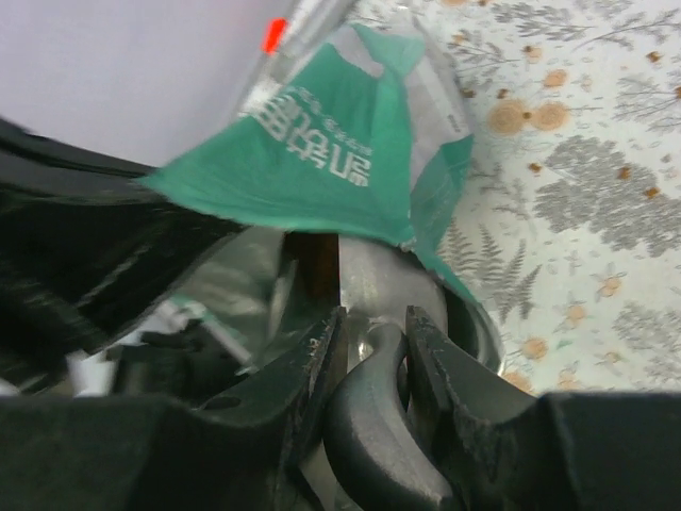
How far into the scene is the grey metal scoop near (383,273), counting from the camera? Answer in centimeters. Digits only.
Answer:
16.6
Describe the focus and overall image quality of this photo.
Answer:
The image is somewhat soft and grainy, with noticeable blur on the left side.
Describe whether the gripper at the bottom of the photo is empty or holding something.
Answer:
The gripper is holding a grey, curved, handle-like object between its fingers.
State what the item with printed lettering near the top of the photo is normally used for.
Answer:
It looks like a packaging bag, which is normally used to hold and store a product.
